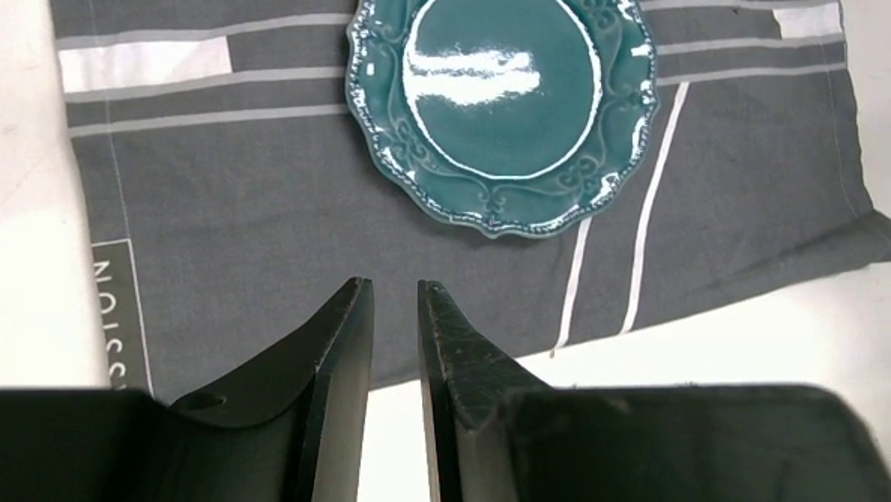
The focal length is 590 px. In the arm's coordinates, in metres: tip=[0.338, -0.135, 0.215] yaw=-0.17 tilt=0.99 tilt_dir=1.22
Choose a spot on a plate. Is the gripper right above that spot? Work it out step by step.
Plate: pixel (502, 98)
Spot straight below the gripper: (318, 282)
Offset right in the image: about 0.113 m
Offset up in the image: about 0.114 m
Image right, in the arm's axes = (cos(yaw), sin(yaw)) = (cos(-0.17), sin(-0.17)) = (0.986, -0.169)
Image up, in the arm's axes = (-sin(yaw), cos(yaw)) = (0.169, 0.986)
Move = offset right * image right + offset up * image up = 0.113 * (0.986, -0.169) + 0.114 * (0.169, 0.986) = (0.131, 0.093) m
Target = tip + move = (0.338, -0.135) + (0.131, 0.093) = (0.469, -0.042) m
Distance to move = sqrt(0.131^2 + 0.093^2) = 0.161 m
Lined up (within 0.02 m)? 0.161 >= 0.02, so no
